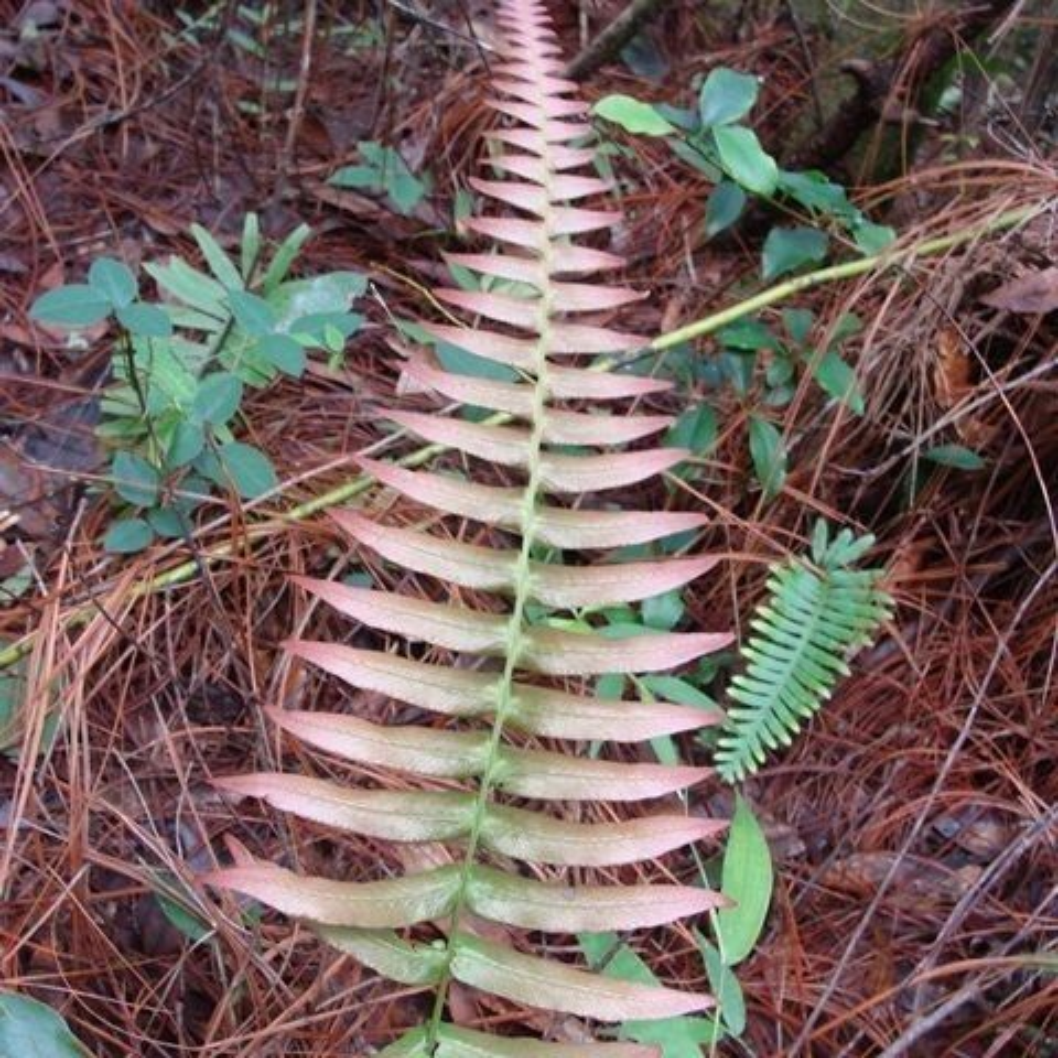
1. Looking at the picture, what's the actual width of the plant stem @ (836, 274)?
roughly 0.007 meters
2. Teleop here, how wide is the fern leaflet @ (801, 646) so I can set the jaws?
Something like 0.053 meters.
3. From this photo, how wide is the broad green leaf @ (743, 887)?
Somewhere near 0.022 meters.
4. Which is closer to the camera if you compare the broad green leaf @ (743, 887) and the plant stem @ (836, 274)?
The broad green leaf is closer to the camera.
